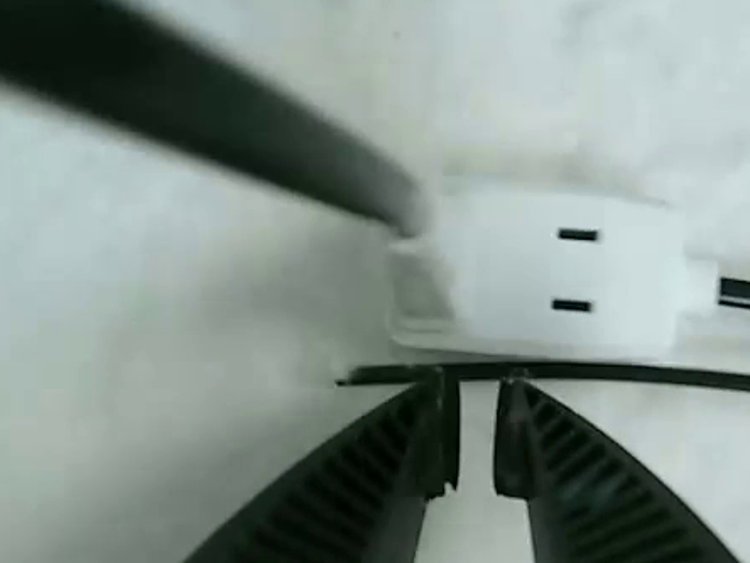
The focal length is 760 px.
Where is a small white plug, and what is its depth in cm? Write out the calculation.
Pixel: (521, 269)
Edges: (391, 260), (716, 288)
Span in the image = sqrt((716 - 391)^2 + (288 - 260)^2) = 326 px
True span: about 6.6 cm
Distance = focal length * true span / span in the image = 760 * 6.6 / 326 = 15.4 cm
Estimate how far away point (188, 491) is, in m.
0.153
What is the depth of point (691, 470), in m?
0.150
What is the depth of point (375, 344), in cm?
15.7
